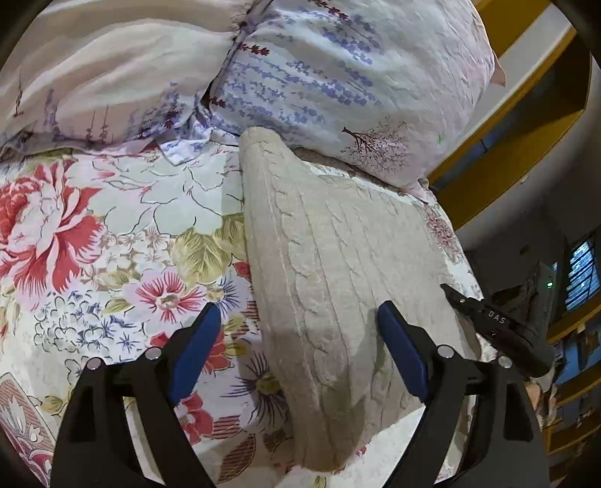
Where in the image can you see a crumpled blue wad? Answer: Crumpled blue wad not found.
Where in the image do you see any pillows, and how far from the camera (in mm)? Answer: (x=339, y=74), 192 mm
